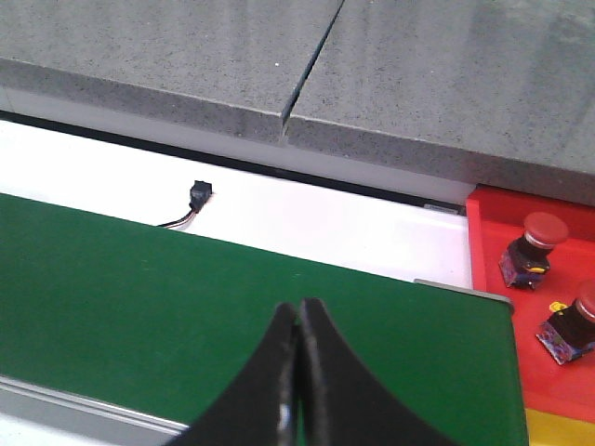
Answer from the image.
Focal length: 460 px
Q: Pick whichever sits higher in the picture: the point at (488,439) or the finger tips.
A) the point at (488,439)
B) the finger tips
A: B
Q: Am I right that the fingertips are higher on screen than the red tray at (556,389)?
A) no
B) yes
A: B
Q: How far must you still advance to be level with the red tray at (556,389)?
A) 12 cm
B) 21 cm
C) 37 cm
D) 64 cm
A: B
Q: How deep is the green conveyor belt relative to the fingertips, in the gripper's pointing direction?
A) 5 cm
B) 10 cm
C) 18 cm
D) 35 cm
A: C
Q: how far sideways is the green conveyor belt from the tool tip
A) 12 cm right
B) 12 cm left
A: B
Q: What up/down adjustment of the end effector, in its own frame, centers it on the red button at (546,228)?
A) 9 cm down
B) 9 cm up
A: A
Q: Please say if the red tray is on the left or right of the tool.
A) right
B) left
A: A
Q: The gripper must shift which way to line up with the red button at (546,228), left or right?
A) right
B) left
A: A
